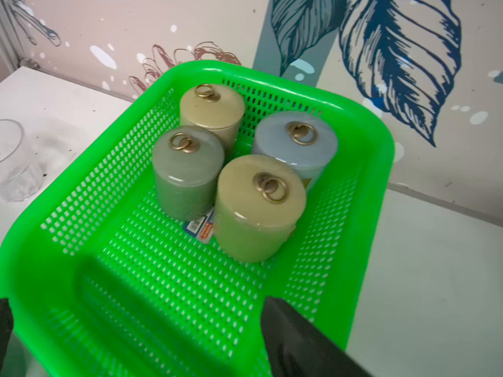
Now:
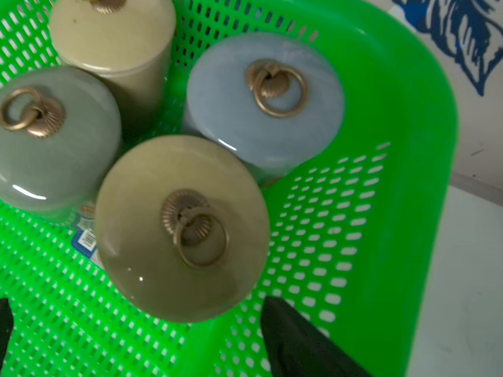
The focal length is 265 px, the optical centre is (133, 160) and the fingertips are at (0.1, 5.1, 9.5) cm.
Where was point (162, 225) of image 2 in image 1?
[254, 185]
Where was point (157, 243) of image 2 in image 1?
[252, 192]
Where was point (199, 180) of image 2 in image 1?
[269, 168]
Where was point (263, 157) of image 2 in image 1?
[299, 164]
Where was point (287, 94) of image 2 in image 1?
[307, 135]
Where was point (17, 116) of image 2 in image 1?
[177, 144]
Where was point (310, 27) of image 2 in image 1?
[317, 109]
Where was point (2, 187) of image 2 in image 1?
[164, 177]
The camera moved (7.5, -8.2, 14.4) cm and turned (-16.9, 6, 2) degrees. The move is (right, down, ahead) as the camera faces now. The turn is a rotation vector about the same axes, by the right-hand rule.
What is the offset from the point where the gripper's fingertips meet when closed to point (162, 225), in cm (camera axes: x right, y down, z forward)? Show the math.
Match in image 1: (254, 185)
Lens distortion: small
Without the rotation = (254, 185) rotated by (16.9, -6, -2) degrees = (223, 103)
Parallax in y = 103 - 225 = -122 px
Pixels from centre = 103 - 160 = -57 px
Depth = (focal length · move down - pixels from centre · move ahead) / parallax = (265 · (-8.2) - (-57) · 14.4) / (-122) = (-2173 - (-820.8)) / (-122) = -1352.2 / (-122) = 11.1 cm
Right of the camera ≈ 1.2 cm
Down from the camera ≈ 2.5 cm
From the fingertips = (right, down, depth) - fingertips = (1.2, 2.5, 11.1) - (0.1, 5.1, 9.5) = (1.1, -2.6, 1.6) cm
Is that point where the fingertips would close? no
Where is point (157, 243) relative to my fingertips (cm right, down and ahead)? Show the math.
Match in image 1: (252, 192)
Lens distortion: small
Without the rotation = (252, 192) rotated by (16.9, -6, -2) degrees = (221, 110)
Parallax in y = 110 - 243 = -133 px
Pixels from centre = 110 - 160 = -50 px
Depth = (focal length · move down - pixels from centre · move ahead) / parallax = (265 · (-8.2) - (-50) · 14.4) / (-133) = (-2173 - (-720)) / (-133) = -1453 / (-133) = 10.9 cm
Right of the camera ≈ 1.0 cm
Down from the camera ≈ 3.2 cm
From the fingertips = (right, down, depth) - fingertips = (1.0, 3.2, 10.9) - (0.1, 5.1, 9.5) = (0.9, -1.9, 1.4) cm
Is that point where the fingertips would close? no
